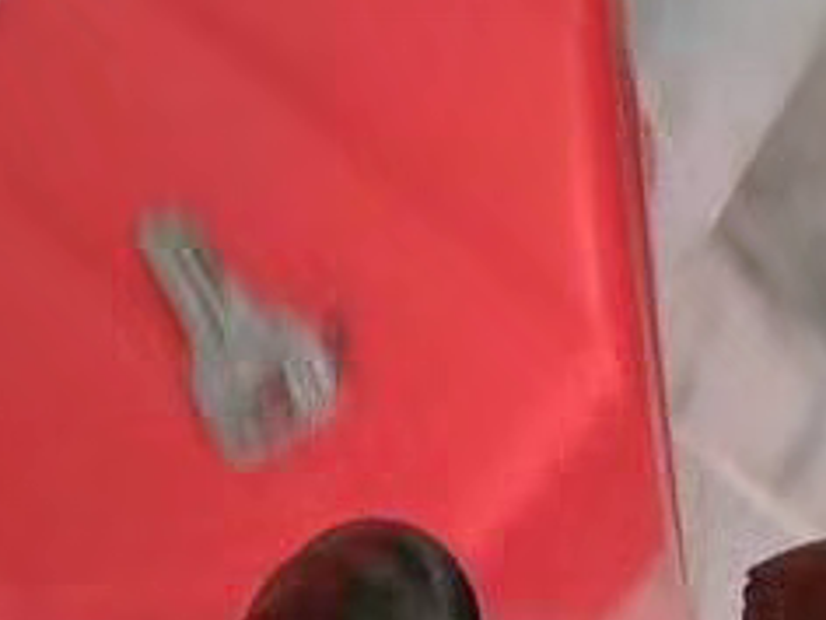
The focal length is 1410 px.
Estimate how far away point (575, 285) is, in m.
0.262
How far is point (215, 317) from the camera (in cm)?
26.1
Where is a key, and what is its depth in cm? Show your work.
Location: (267, 373)
Opposite edges: (187, 223), (295, 439)
Size in pixels = √((295 − 187)² + (439 − 223)²) = 241 px
True size ≈ 4.7 cm
Depth = focal length × true size ÷ size in pixels = 1410 × 4.7 ÷ 241 = 27.5 cm
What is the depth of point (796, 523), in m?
0.696
